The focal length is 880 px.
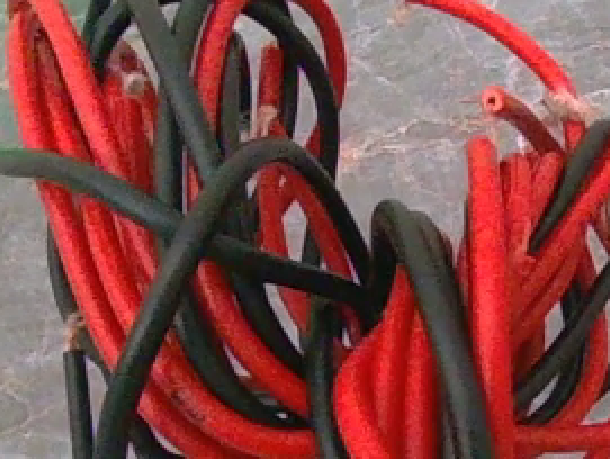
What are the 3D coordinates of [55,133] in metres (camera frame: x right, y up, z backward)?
(-0.027, 0.010, -0.107)

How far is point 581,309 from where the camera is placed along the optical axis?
10.7 cm

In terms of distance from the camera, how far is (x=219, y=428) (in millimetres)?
94

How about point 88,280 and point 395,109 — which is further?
point 395,109

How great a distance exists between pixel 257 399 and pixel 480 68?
208 mm

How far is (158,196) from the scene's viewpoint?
0.097 metres

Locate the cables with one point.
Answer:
(383,361)

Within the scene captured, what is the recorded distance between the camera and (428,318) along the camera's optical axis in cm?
7.8

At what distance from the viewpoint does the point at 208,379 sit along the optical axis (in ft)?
0.314

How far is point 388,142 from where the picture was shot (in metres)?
0.283

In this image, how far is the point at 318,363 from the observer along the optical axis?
0.090 meters

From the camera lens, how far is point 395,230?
0.287 feet

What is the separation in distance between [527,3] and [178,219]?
22.6cm

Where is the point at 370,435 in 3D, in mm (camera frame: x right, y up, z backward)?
(6, -18, -74)

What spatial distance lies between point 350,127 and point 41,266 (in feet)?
0.388

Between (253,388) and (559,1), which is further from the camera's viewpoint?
(559,1)

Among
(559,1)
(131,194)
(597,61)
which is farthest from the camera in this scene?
(559,1)

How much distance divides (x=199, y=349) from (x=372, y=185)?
185 millimetres
